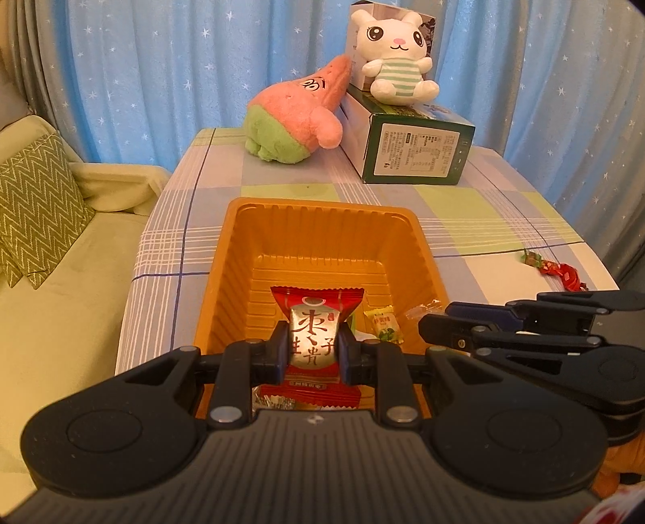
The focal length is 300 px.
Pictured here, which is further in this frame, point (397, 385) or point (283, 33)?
point (283, 33)

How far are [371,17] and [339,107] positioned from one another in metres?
0.196

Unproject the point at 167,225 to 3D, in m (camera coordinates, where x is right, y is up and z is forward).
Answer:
(-0.204, 0.040, 0.382)

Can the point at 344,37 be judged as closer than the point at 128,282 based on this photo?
Yes

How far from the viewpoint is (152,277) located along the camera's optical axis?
32.2cm

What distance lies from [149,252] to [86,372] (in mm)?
479

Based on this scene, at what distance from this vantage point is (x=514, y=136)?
2.468ft

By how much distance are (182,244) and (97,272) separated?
0.592 m

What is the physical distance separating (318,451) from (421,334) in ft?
0.499

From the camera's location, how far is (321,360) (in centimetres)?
13.7

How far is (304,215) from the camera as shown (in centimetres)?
33.9

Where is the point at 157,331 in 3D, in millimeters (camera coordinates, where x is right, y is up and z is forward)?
(-163, -80, 274)

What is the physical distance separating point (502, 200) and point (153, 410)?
2.119ft

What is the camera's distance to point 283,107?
1.511 feet

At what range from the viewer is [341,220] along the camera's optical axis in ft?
1.129

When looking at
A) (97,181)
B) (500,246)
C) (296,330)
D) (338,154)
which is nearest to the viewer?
(296,330)

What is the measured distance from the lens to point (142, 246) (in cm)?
35.1

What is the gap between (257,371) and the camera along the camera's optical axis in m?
0.095

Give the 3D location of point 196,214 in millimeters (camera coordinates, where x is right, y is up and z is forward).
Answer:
(-168, 58, 405)

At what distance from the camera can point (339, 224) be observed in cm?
34.7

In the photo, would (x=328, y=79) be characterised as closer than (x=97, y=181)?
Yes

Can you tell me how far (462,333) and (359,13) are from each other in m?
0.529

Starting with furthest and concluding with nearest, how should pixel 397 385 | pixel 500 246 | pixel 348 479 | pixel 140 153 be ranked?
pixel 140 153, pixel 500 246, pixel 397 385, pixel 348 479
